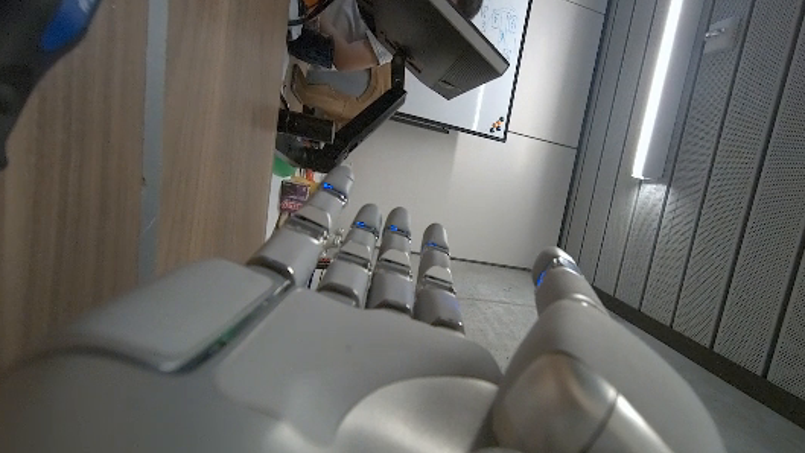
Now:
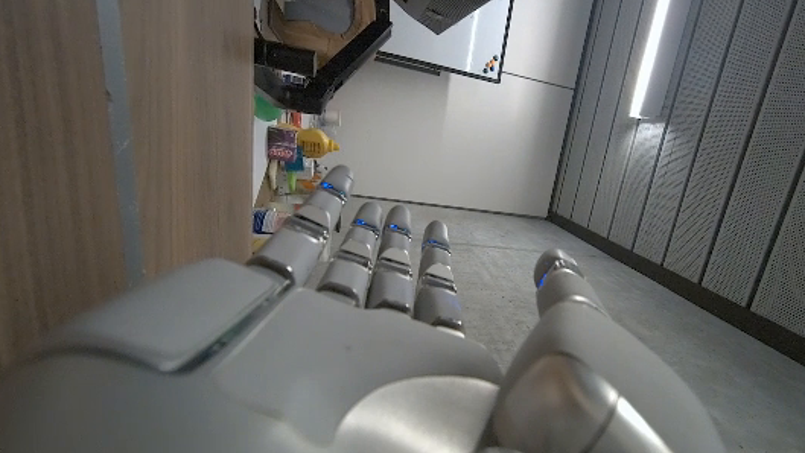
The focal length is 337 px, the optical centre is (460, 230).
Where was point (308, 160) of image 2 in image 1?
hidden
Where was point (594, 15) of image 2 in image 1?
[595, 83]
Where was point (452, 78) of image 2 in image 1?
[461, 137]
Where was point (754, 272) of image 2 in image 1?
[767, 339]
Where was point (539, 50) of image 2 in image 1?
[543, 113]
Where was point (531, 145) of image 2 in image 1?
[536, 200]
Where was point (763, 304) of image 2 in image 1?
[779, 374]
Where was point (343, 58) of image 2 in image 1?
[359, 122]
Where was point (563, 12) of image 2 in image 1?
[566, 80]
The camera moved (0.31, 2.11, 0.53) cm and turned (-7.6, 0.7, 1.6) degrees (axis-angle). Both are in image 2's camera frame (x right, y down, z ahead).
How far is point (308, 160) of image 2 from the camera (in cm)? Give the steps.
Match in image 1: hidden, so can't triangulate
Depth ≈ 123.8 cm
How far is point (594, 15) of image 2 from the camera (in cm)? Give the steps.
Match in image 1: (595, 83)
Lens distortion: small, but non-square pixels can throw off triangulation
Depth ≈ 220.4 cm
